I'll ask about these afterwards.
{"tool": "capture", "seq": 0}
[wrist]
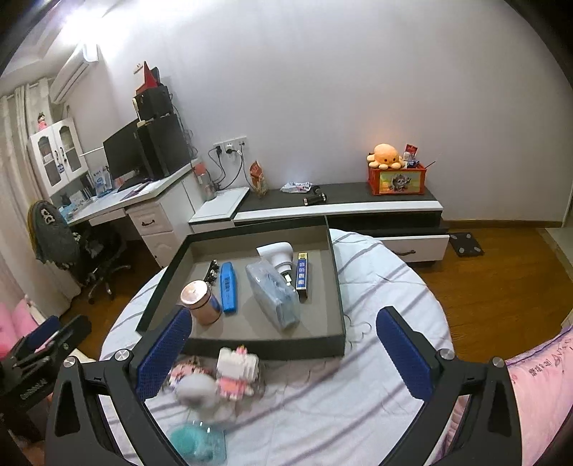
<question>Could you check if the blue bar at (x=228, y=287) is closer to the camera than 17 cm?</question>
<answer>No.</answer>
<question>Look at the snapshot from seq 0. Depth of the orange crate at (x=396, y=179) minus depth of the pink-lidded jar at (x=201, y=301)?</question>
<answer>It's 77.9 cm deeper.</answer>
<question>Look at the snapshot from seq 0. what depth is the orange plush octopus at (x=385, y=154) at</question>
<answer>100.2 cm, roughly.</answer>
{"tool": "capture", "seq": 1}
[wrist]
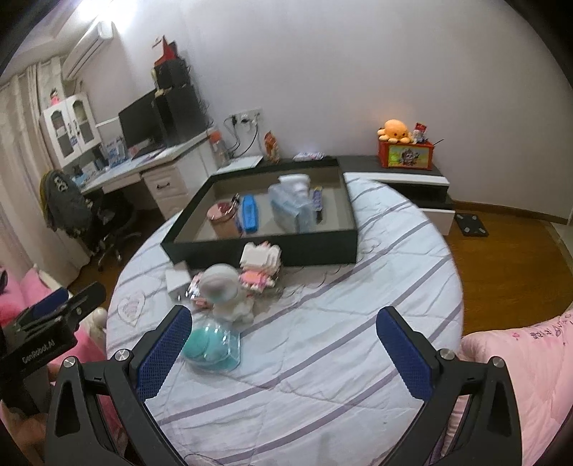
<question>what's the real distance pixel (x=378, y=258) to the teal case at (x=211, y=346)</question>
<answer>I get 22.5 cm.</answer>
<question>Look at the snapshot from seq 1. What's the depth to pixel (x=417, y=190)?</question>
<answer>The camera is 102.1 cm from pixel (x=417, y=190).</answer>
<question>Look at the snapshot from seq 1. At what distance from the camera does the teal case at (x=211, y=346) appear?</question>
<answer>Its depth is about 19.6 cm.</answer>
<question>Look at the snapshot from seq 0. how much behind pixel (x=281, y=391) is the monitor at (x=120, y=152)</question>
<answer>That's about 102.5 cm.</answer>
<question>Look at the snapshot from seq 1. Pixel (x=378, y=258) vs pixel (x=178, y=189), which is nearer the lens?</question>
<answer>That would be pixel (x=378, y=258).</answer>
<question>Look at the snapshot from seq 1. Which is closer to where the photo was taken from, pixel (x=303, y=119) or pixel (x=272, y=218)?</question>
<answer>Pixel (x=272, y=218) is the nearer one.</answer>
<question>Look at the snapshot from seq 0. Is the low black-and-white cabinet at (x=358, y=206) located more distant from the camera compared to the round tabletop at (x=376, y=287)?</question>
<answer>Yes.</answer>
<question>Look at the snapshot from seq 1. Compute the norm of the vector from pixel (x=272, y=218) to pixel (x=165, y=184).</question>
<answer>Approximately 106.3 cm.</answer>
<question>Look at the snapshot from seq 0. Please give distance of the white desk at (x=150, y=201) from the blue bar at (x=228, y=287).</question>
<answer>About 97.4 cm apart.</answer>
